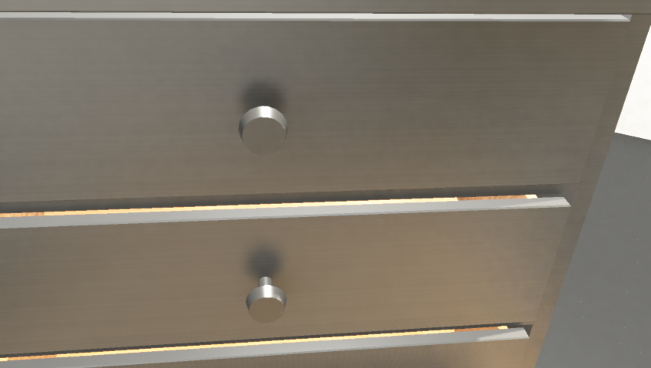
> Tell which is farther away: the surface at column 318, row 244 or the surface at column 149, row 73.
The surface at column 318, row 244.
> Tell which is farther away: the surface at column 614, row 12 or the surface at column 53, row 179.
The surface at column 53, row 179.
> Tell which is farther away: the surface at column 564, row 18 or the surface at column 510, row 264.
The surface at column 510, row 264.
